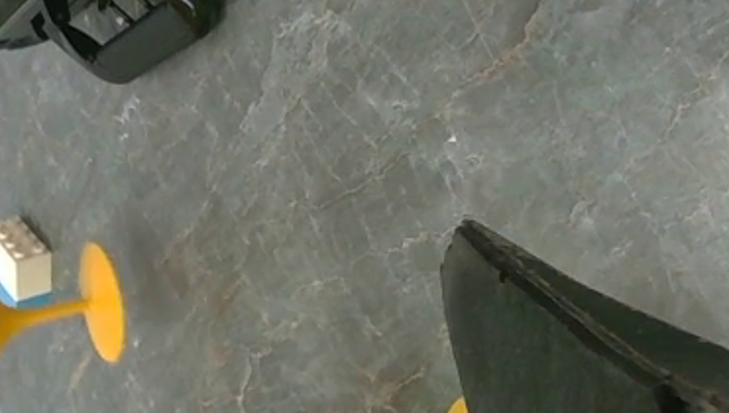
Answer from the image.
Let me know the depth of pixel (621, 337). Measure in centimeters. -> About 9.9 cm
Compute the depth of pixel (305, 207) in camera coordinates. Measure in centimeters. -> About 41.8 cm
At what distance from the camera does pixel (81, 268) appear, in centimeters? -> About 62.6 cm
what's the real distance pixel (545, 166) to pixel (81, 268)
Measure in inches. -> About 16.6 in
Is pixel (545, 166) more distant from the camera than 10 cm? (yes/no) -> Yes
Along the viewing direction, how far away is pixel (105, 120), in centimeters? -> About 54.6 cm
